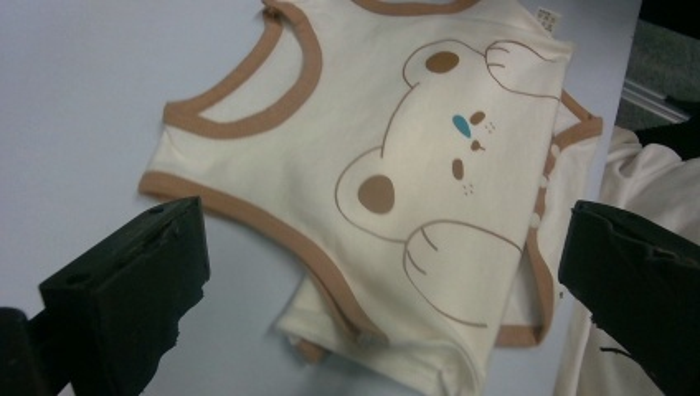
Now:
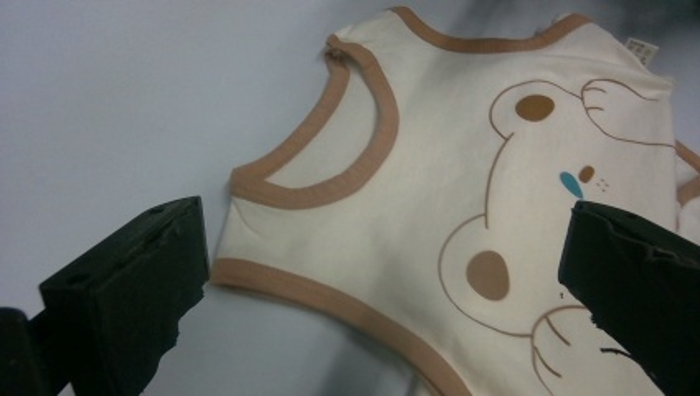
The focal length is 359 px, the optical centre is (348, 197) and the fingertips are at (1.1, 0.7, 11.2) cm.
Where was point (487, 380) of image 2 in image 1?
[362, 274]
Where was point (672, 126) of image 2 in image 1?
[562, 83]
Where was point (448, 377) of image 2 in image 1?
[330, 270]
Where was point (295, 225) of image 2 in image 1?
[218, 151]
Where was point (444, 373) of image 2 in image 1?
[328, 268]
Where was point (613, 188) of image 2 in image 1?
[498, 130]
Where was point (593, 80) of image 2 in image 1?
[499, 40]
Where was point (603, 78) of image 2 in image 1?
[508, 40]
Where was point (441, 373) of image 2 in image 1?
[325, 268]
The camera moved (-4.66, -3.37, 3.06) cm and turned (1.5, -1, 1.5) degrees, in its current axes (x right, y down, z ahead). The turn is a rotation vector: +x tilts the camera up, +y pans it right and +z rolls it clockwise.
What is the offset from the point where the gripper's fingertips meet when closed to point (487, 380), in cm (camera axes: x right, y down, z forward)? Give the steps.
Match in image 1: (362, 274)
Lens distortion: small
Corrected for the turn = (362, 274) rotated by (-1.5, 1, -1.5) degrees = (371, 283)
Parallax in x = 371 − 487 = -116 px
Pixels from centre = 371 − 348 = 23 px
Depth = (focal length × move right − pixels from centre × move ahead) / parallax = (359 × (-4.66) − 23 × 3.06) / (-116) = (-1672.94 − 70.38) / (-116) = -1743.32 / (-116) = 15.0 cm
Right of the camera = (x − centre x) × depth / focal length = (487 − 348) × 15.0 / 359 = 5.8 cm
Down from the camera = (y − centre y) × depth / focal length = (380 − 197) × 15.0 / 359 = 7.6 cm
From the fingertips = (right, down, depth) − fingertips = (5.8, 7.6, 15.0) − (1.1, 0.7, 11.2) = (4.7, 6.9, 3.8) cm
Between the fingers? no
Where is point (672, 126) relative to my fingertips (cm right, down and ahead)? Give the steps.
Match in image 1: (562, 83)
Lens distortion: small
Corrected for the turn = (562, 83) rotated by (-1.5, 1, -1.5) degrees = (566, 86)
Parallax in x = 566 − 672 = -106 px
Pixels from centre = 566 − 348 = 218 px
Depth = (focal length × move right − pixels from centre × move ahead) / parallax = (359 × (-4.66) − 218 × 3.06) / (-106) = (-1672.94 − 667.08) / (-106) = -2340.02 / (-106) = 22.1 cm
Right of the camera ≈ 20.2 cm
Down from the camera ≈ -4.4 cm
From the fingertips = (right, down, depth) − fingertips = (20.2, -4.4, 22.1) − (1.1, 0.7, 11.2) = (19.1, -5.1, 10.9) cm
Between the fingers? no
